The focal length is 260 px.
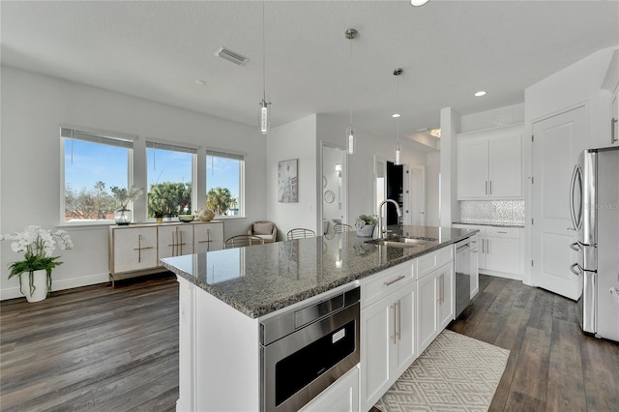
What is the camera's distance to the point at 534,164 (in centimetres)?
370

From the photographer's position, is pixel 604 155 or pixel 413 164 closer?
pixel 604 155

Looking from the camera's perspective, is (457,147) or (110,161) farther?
(457,147)

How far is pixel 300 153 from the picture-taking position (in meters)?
5.07

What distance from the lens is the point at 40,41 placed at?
264cm

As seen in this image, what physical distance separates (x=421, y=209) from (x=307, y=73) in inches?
216

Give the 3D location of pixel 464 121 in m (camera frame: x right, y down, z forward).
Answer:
(3.01, -1.64, 5.00)

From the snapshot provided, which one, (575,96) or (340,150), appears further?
(340,150)

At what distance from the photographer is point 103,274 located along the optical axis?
388 centimetres

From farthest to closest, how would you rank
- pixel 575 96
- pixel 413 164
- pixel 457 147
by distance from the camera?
pixel 413 164
pixel 457 147
pixel 575 96

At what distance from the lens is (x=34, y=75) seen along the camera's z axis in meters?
3.36

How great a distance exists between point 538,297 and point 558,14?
10.4 ft

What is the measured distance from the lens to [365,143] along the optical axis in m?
5.88

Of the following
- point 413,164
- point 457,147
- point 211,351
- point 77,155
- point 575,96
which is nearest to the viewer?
point 211,351

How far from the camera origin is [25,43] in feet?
8.79

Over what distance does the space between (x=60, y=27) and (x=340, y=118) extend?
159 inches

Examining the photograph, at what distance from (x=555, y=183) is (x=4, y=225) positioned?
7079 millimetres

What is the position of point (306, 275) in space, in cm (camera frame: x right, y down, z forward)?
(-2, 34, 126)

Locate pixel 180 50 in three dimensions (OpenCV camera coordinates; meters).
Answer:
(-1.40, -1.68, 2.79)

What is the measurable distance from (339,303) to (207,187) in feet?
14.6

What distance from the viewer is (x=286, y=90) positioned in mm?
3791

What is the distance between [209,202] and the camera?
5.03 meters

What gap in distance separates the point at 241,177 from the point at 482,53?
4.42 meters
